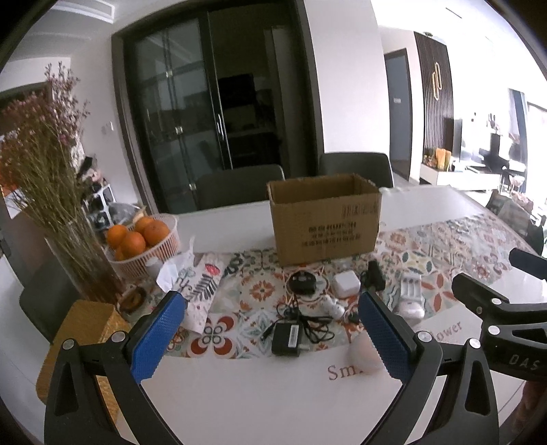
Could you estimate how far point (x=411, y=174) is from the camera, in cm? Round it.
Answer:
about 259 cm
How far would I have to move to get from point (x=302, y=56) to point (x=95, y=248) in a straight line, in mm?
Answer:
about 1727 mm
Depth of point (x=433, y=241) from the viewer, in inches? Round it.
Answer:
about 18 in
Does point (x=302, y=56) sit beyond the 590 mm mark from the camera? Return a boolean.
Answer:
true
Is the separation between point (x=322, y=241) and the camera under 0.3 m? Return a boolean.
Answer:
false
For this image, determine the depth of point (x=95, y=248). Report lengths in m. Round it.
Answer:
about 0.35 m
